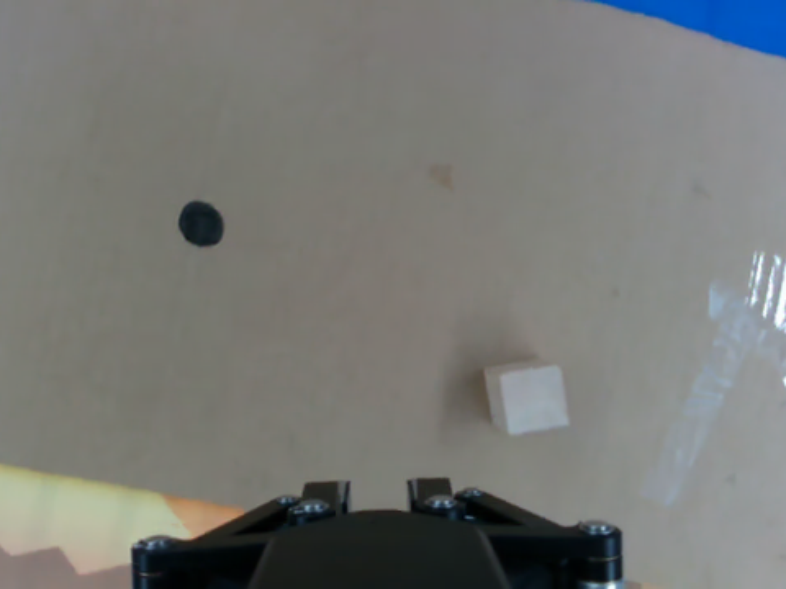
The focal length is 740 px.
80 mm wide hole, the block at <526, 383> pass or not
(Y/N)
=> Y.
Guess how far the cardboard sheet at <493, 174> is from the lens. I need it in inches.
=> It's about 15.1 in away.
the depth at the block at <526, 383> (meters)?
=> It's roughly 0.352 m from the lens.
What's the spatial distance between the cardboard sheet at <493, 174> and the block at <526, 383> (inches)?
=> roughly 4.3 in
